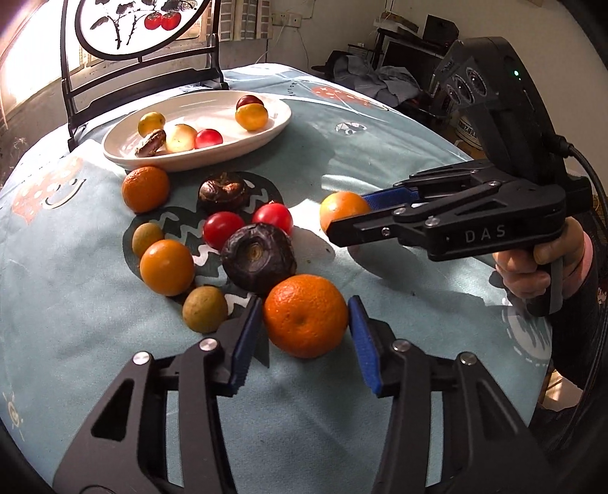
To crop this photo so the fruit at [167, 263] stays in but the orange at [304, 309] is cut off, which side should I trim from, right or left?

right

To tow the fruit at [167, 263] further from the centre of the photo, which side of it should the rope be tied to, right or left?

left

